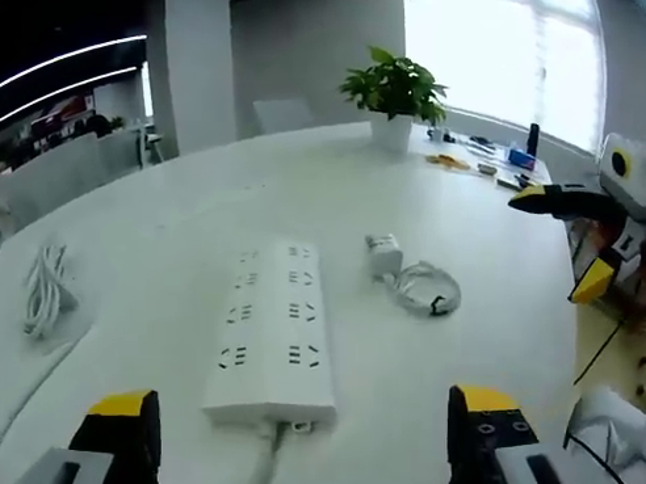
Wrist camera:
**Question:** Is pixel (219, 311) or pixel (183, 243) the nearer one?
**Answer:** pixel (219, 311)

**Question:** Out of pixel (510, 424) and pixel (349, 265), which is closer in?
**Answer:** pixel (510, 424)

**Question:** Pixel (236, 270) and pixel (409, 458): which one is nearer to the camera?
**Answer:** pixel (409, 458)

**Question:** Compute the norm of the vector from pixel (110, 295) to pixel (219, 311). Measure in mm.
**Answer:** 160 mm

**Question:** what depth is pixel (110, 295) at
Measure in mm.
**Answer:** 267 mm

